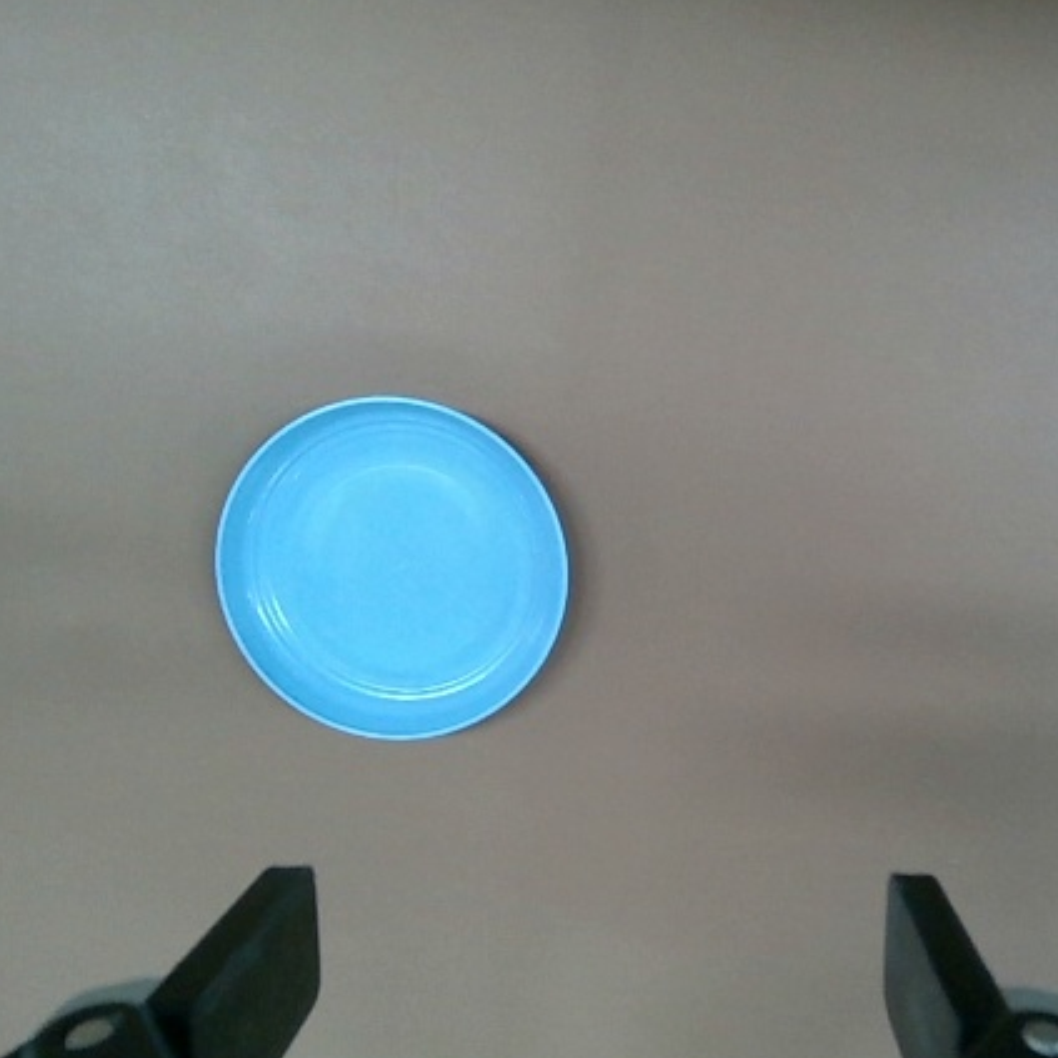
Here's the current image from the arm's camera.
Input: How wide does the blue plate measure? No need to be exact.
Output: 20 centimeters
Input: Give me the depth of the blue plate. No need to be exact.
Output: 57 centimeters
